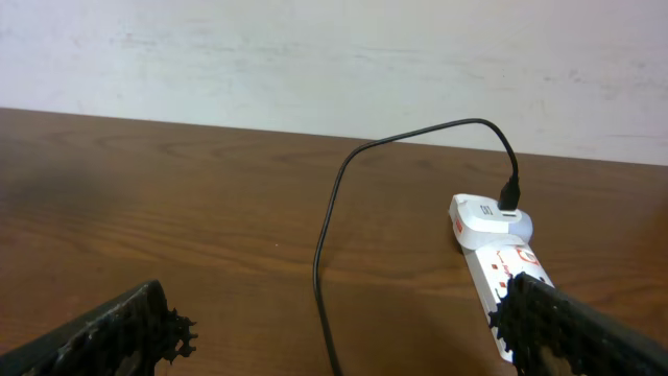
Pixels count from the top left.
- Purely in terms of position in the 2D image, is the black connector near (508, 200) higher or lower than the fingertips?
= higher
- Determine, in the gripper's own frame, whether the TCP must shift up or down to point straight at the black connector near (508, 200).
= down
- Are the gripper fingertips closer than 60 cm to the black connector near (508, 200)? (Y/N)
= Y
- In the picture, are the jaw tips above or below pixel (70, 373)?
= above
